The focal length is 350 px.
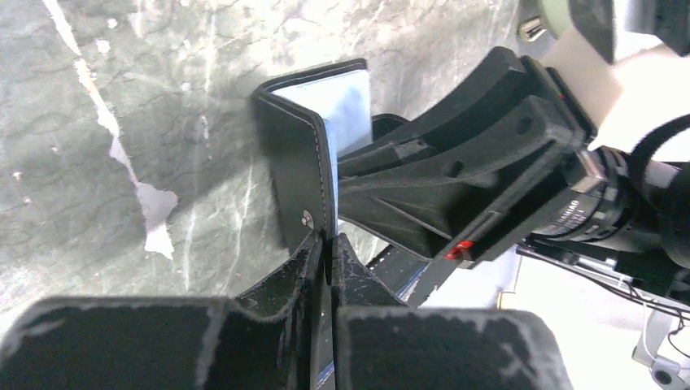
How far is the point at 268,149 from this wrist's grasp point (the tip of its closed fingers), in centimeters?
6.6

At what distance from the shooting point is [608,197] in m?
0.17

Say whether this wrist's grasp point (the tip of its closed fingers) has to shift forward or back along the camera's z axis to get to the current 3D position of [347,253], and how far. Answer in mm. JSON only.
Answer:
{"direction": "back", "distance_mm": 33}

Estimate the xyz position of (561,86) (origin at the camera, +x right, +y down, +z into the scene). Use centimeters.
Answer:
(9.8, -5.0, 15.7)

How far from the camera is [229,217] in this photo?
18.3 cm

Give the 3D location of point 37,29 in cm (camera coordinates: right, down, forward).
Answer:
(-9.7, -5.3, 11.0)

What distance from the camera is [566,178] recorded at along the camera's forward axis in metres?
0.14

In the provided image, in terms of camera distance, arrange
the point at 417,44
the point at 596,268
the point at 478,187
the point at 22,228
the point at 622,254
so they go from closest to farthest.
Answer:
1. the point at 22,228
2. the point at 478,187
3. the point at 622,254
4. the point at 417,44
5. the point at 596,268

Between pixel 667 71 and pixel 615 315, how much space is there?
3.382ft

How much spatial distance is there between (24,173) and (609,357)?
1.23 metres

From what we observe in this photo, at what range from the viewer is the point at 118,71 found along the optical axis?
129mm

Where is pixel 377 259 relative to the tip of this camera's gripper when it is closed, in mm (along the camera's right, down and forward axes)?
(35, 38, 162)

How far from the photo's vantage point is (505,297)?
0.75 meters

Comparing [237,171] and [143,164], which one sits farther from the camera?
[237,171]

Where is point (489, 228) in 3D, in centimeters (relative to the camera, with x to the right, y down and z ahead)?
(7.5, 1.6, 18.1)

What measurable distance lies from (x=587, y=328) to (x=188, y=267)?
112.6 cm

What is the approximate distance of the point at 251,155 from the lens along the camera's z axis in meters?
0.18

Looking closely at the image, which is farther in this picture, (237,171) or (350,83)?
(350,83)

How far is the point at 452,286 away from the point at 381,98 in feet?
1.10

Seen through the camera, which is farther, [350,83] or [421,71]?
[421,71]

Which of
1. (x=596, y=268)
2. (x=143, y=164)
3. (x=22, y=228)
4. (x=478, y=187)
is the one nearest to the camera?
(x=22, y=228)

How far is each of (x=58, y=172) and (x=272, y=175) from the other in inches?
3.79

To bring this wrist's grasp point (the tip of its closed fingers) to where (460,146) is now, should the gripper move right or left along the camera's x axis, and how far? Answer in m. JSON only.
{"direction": "right", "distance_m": 0.059}

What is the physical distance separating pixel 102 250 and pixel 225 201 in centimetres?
5.7

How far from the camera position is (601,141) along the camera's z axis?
5.69 inches

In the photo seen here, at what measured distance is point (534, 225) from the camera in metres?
0.17

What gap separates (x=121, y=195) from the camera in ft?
0.46
